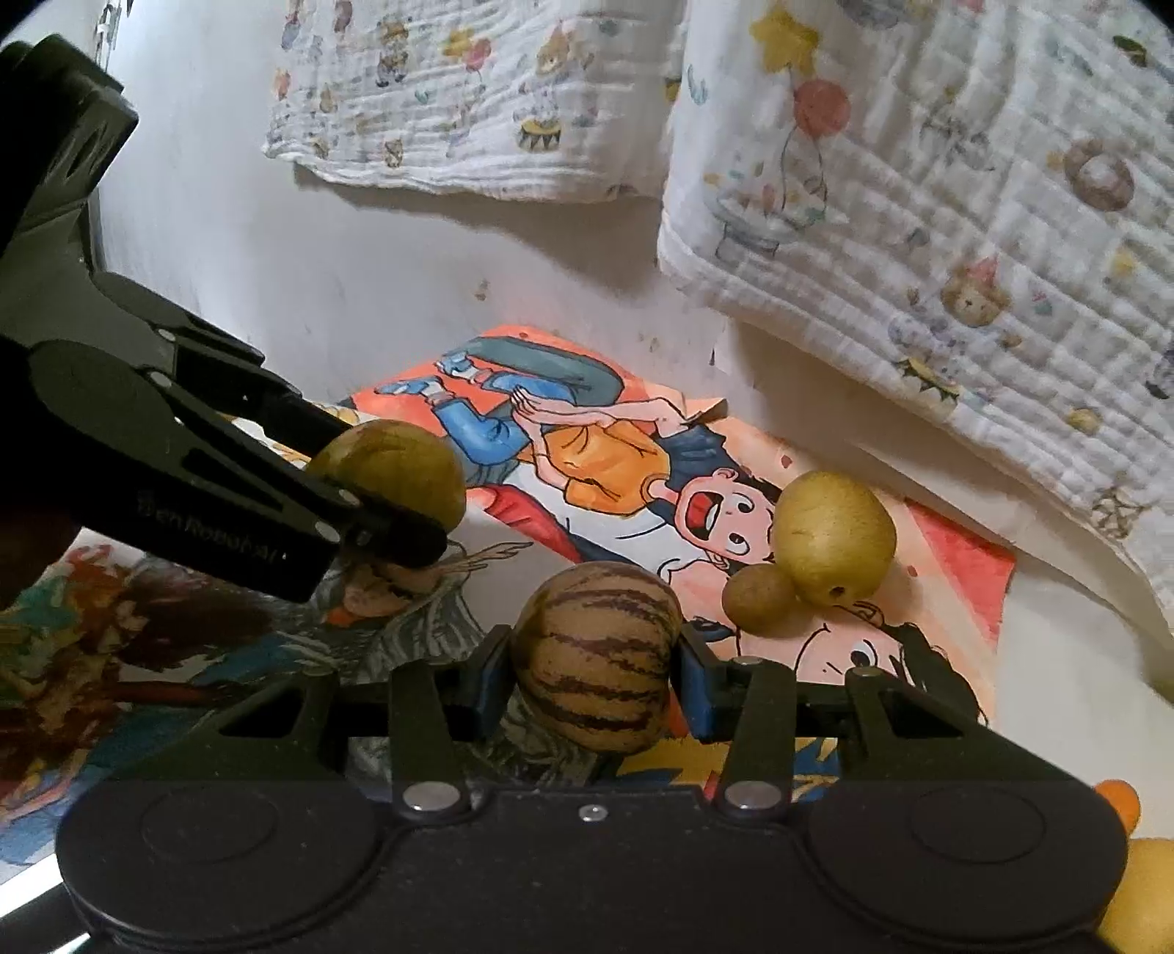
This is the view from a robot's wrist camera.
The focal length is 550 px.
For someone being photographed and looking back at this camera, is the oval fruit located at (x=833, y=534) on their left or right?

left

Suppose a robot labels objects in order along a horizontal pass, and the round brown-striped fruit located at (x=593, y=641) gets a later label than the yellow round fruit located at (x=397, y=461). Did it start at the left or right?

left

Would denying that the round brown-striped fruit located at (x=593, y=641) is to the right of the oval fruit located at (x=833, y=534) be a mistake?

no

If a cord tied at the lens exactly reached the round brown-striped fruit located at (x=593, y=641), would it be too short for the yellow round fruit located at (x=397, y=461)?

yes

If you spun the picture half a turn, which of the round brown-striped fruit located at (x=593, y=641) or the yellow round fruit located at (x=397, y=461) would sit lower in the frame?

the yellow round fruit

